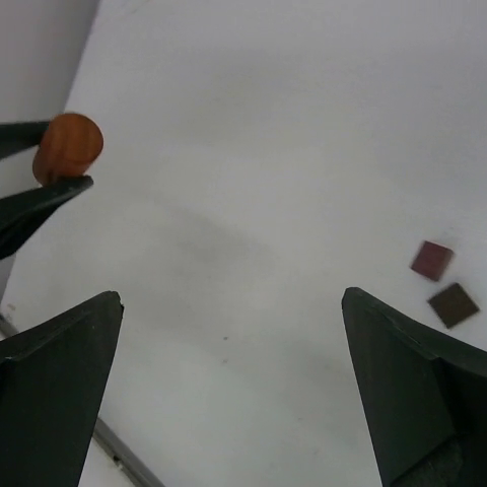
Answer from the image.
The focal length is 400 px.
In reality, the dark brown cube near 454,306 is 2.8 centimetres wide.
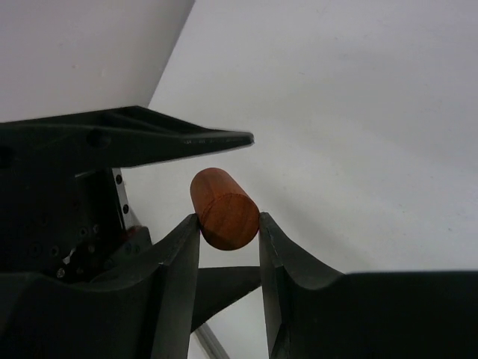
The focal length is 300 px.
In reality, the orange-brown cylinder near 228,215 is 2.5 centimetres wide.
